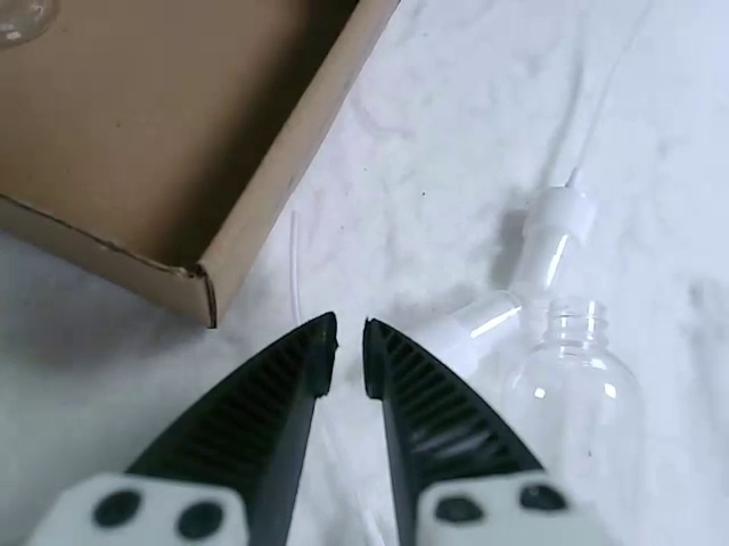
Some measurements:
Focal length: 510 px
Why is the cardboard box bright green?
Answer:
It isn't green; it's brown.
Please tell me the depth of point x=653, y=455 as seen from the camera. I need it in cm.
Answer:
20.1
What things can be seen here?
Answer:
A cardboard box, clear plastic bottles, white pump or nozzle parts with thin tubes, and black gripper fingers.
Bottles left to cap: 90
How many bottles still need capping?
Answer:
90 bottles
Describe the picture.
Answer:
A gripper with black ridged fingers hovers over a white surface with an open cardboard box, a clear bottle and white plastic parts with thin tubes.
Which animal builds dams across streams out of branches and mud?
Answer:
The beaver
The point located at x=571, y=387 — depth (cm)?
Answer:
20.2
